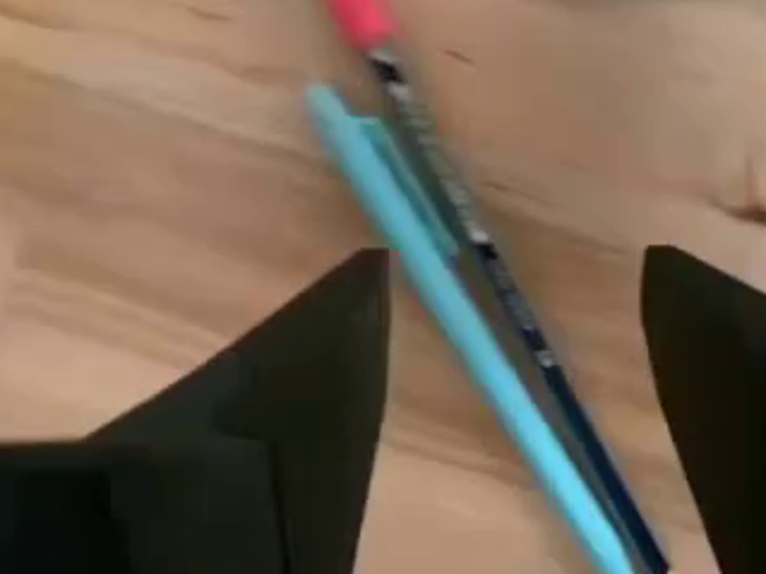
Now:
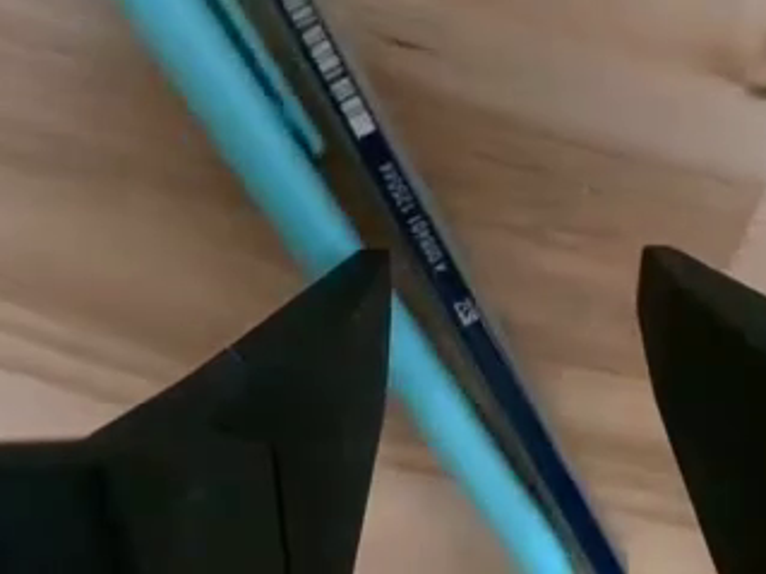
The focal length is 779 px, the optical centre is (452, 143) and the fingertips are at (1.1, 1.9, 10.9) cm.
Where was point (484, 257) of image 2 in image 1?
[559, 324]
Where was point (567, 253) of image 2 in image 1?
[615, 322]
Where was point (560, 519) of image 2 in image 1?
[621, 525]
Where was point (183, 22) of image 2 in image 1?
[374, 177]
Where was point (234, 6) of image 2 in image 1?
[404, 167]
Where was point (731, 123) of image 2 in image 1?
[716, 234]
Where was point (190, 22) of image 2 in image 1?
[378, 177]
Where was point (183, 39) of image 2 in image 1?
[373, 186]
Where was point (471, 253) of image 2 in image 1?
[550, 320]
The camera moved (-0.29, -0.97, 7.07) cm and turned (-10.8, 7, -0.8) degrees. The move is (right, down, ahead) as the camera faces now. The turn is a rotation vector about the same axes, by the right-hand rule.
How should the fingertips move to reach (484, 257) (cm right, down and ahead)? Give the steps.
In image 1: (559, 324)
Lens distortion: small
Corrected for the turn = (559, 324) rotated by (10.8, -7, 0.8) degrees = (460, 174)
Parallax in y = 174 - 257 = -83 px
Pixels from centre = 174 - 143 = 31 px
Depth = (focal length * move down - pixels from centre * move ahead) / parallax = (779 * (-0.97) - 31 * 7.07) / (-83) = (-755.63 - 219.17) / (-83) = -974.8 / (-83) = 11.7 cm
Right of the camera = (x - centre x) * depth / focal length = (484 - 452) * 11.7 / 779 = 0.5 cm
Down from the camera = (y - centre y) * depth / focal length = (257 - 143) * 11.7 / 779 = 1.7 cm
From the fingertips = (right, down, depth) - fingertips = (0.5, 1.7, 11.7) - (1.1, 1.9, 10.9) = (-0.6, -0.2, 0.8) cm
Would closing now pinch that exact spot? maybe
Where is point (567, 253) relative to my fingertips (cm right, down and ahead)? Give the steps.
In image 1: (615, 322)
Lens distortion: small
Corrected for the turn = (615, 322) rotated by (10.8, -7, 0.8) degrees = (513, 172)
Parallax in y = 172 - 253 = -81 px
Pixels from centre = 172 - 143 = 29 px
Depth = (focal length * move down - pixels from centre * move ahead) / parallax = (779 * (-0.97) - 29 * 7.07) / (-81) = (-755.63 - 205.03) / (-81) = -960.66 / (-81) = 11.9 cm
Right of the camera = (x - centre x) * depth / focal length = (567 - 452) * 11.9 / 779 = 1.8 cm
Down from the camera = (y - centre y) * depth / focal length = (253 - 143) * 11.9 / 779 = 1.7 cm
From the fingertips = (right, down, depth) - fingertips = (1.8, 1.7, 11.9) - (1.1, 1.9, 10.9) = (0.7, -0.2, 1.0) cm
Would closing now pinch that exact spot? maybe
